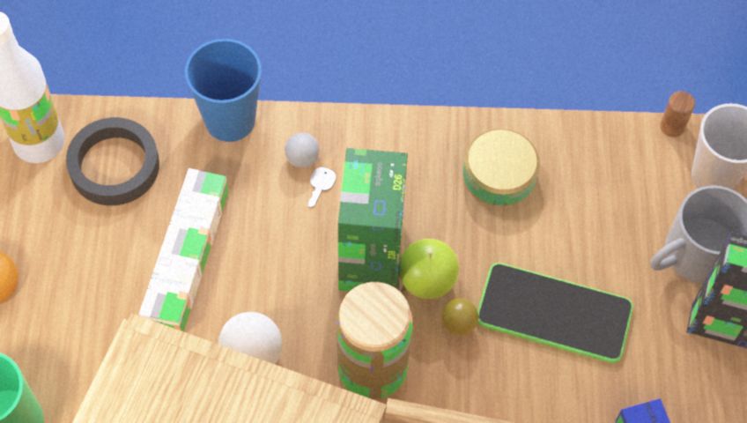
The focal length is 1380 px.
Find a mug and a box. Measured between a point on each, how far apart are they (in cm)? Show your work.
Mug: at (706, 227), depth ~ 155.9 cm
Box: at (185, 249), depth ~ 149.7 cm
Offset across the image ~ 57.8 cm
Depth offset = 155.9 - 149.7 = 6.2 cm
Total distance = sqrt(offset across the image**2 + depth offset**2) = sqrt(57.8**2 + 6.2**2) = 58.1 cm
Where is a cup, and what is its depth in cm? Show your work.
Pixel: (725, 142)
Opposite edges: (719, 106), (719, 185)
Size in the image = 185 - 106 = 79 px
Physical size ~ 8.9 cm
Depth = focal length * physical size / size in the image = 1380 * 8.9 / 79 = 155.5 cm
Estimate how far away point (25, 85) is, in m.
1.461
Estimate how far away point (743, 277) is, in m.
1.363
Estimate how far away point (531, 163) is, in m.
1.558
